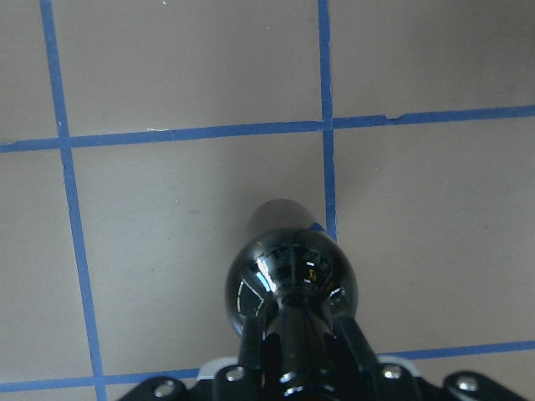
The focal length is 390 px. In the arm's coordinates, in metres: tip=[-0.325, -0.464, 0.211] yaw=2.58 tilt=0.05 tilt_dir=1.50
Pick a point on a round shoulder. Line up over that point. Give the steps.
Round shoulder: pixel (288, 276)
Spot straight below the gripper: (277, 228)
Offset right in the image ≈ -0.002 m
Offset up in the image ≈ 0.016 m (measured parallel to the ground, though from here the point appears below the landing spot)
Image right, in the arm's axes = (cos(yaw), sin(yaw)) = (cos(2.58), sin(2.58)) = (-0.846, 0.533)
Image up, in the arm's axes = (-sin(yaw), cos(yaw)) = (-0.533, -0.846)
Move = offset right × image right + offset up × image up = -0.002 × (-0.846, 0.533) + 0.016 × (-0.533, -0.846) = (-0.007, -0.015) m
Goal = tip + move = (-0.325, -0.464) + (-0.007, -0.015) = (-0.332, -0.479) m
Length of the move = √((-0.007)² + (-0.015)²) = 0.017 m
Lined up to begin with (within 0.02 m)? 0.017 < 0.02, so yes
